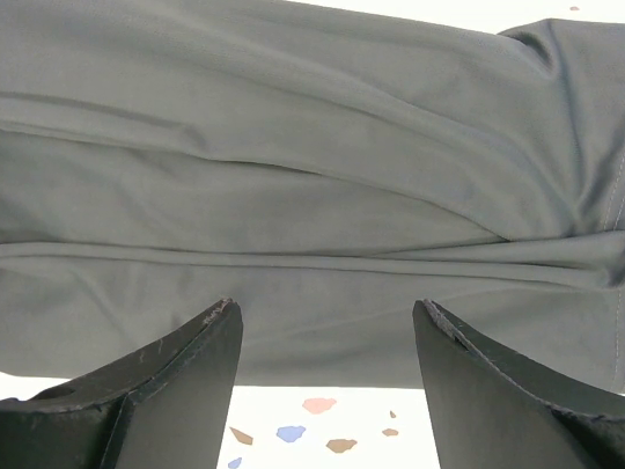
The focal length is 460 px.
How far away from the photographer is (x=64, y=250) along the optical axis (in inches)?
9.88

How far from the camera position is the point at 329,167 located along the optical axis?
24.5 centimetres

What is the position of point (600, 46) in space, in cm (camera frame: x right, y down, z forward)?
(14.5, -9.5, 22.6)

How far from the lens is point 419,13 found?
0.229m

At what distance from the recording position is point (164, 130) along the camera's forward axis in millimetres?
239

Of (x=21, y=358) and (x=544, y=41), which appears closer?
(x=544, y=41)

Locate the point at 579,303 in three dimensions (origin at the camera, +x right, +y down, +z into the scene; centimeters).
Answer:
(15.2, 4.0, 25.0)

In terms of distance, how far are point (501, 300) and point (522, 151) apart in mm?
83

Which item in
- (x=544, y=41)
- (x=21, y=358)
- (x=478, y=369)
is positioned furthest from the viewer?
(x=21, y=358)

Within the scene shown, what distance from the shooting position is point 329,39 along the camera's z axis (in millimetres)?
233

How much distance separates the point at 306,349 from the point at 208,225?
8.9 centimetres

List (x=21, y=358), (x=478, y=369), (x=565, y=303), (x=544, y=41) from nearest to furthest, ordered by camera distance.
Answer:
1. (x=478, y=369)
2. (x=544, y=41)
3. (x=565, y=303)
4. (x=21, y=358)

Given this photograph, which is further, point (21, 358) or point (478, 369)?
point (21, 358)

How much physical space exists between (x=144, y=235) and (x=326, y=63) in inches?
5.23

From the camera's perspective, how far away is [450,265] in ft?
0.822

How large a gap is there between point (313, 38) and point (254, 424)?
0.729ft

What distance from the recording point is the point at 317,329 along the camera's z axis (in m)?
0.260

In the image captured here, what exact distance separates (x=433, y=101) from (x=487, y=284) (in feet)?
0.343

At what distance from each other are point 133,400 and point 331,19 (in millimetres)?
212

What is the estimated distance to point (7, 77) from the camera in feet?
0.808

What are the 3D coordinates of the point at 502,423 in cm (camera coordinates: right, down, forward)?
(3.1, 3.1, 7.2)

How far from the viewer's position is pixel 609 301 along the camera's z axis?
0.818ft

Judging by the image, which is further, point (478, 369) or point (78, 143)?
point (78, 143)
